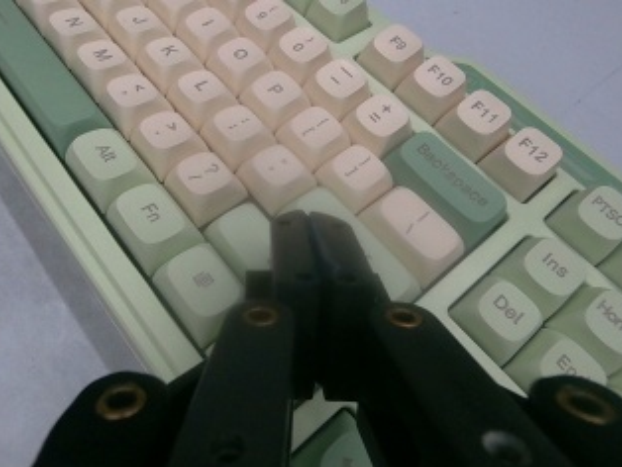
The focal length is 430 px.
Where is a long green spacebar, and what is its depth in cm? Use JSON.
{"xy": [60, 105], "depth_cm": 12.6}
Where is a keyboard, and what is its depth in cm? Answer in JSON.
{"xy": [191, 117], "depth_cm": 13.3}
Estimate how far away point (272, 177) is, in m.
0.121
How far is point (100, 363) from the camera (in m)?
0.119
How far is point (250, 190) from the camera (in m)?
0.123
